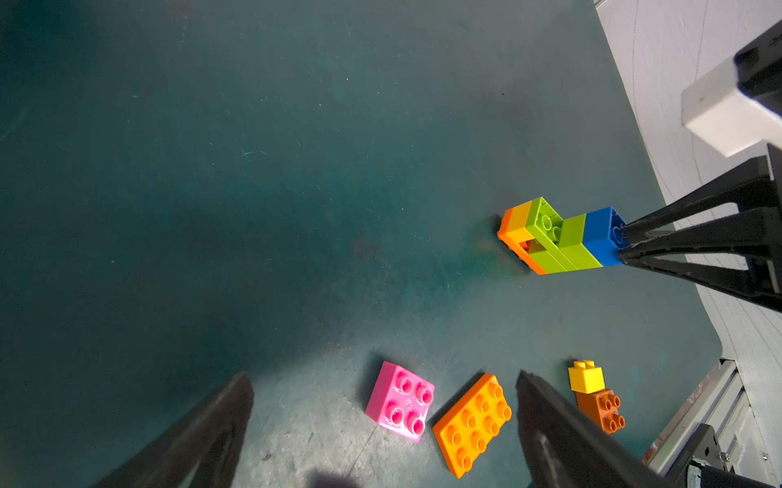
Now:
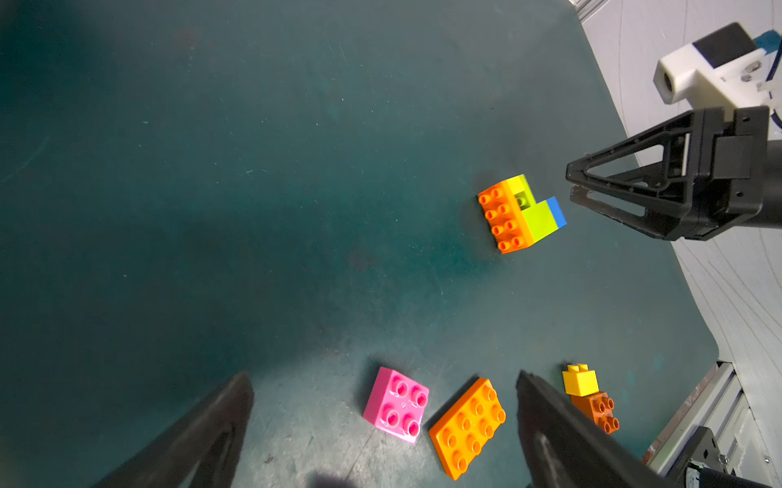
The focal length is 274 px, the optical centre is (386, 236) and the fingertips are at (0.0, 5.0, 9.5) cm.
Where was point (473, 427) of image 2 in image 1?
[478, 424]
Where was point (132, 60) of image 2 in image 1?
[121, 27]
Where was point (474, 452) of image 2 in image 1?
[478, 450]
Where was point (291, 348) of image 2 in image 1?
[291, 341]
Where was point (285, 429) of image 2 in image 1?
[284, 425]
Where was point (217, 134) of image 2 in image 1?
[213, 111]
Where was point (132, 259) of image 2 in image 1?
[121, 244]
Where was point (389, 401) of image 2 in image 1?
[394, 398]
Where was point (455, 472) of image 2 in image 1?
[459, 470]
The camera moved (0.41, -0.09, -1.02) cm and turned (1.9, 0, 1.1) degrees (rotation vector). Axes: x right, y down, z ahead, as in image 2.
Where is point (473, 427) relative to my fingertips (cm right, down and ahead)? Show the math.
Match in image 1: (478, 424)
Lens distortion: small
Corrected for the turn = (478, 424) rotated by (-1.9, 0, -1.1) degrees = (484, 436)
Parallax in x = 484 - 473 = 11 px
Pixels from centre = 484 - 386 = 98 px
Depth = (focal length * move right - pixels from centre * move ahead) / parallax = (274 * 0.41 - 98 * (-1.02)) / 11 = (112.34 - (-99.96)) / 11 = 212.3 / 11 = 19.3 cm
Right of the camera ≈ 6.1 cm
Down from the camera ≈ 12.7 cm
From the fingertips = (right, down, depth) - fingertips = (6.1, 12.7, 19.3) - (0.0, 5.0, 9.5) = (6.1, 7.7, 9.8) cm
Would the fingertips close on that exact spot? no
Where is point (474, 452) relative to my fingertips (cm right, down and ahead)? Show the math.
Match in image 1: (478, 450)
Lens distortion: small
Corrected for the turn = (478, 450) rotated by (-1.9, 0, -1.1) degrees = (485, 463)
Parallax in x = 485 - 474 = 11 px
Pixels from centre = 485 - 386 = 99 px
Depth = (focal length * move right - pixels from centre * move ahead) / parallax = (274 * 0.41 - 99 * (-1.02)) / 11 = (112.34 - (-100.98)) / 11 = 213.32 / 11 = 19.4 cm
Right of the camera ≈ 6.2 cm
Down from the camera ≈ 14.4 cm
From the fingertips = (right, down, depth) - fingertips = (6.2, 14.4, 19.4) - (0.0, 5.0, 9.5) = (6.2, 9.4, 9.9) cm
Would the fingertips close on that exact spot? no
